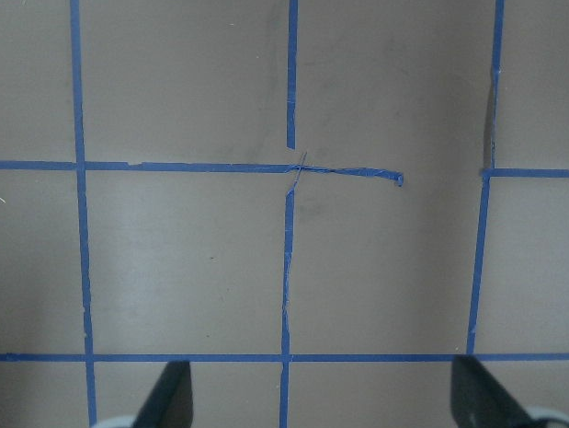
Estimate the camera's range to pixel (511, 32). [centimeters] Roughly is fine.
49 cm.
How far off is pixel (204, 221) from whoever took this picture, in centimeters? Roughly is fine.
Roughly 51 cm from the viewpoint.
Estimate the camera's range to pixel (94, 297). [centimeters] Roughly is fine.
It's 52 cm away.
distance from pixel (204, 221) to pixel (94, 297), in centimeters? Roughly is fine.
approx 16 cm
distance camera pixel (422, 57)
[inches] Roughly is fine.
Somewhere near 19 in.
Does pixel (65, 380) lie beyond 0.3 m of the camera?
Yes
